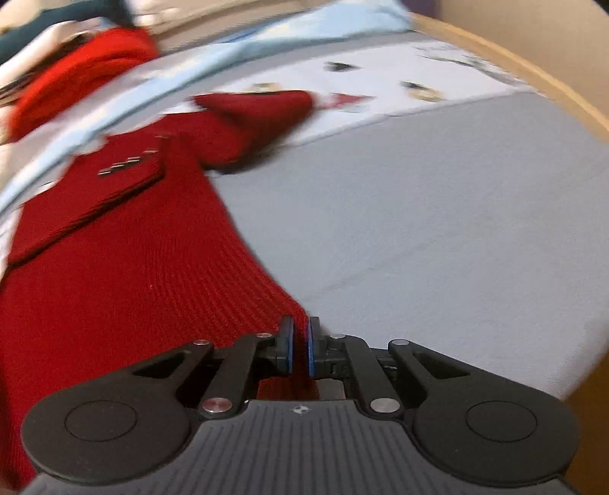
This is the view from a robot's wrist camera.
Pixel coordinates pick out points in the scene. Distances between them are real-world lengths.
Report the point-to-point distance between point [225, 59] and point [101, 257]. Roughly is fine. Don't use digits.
fifty-eight centimetres
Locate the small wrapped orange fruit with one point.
not visible
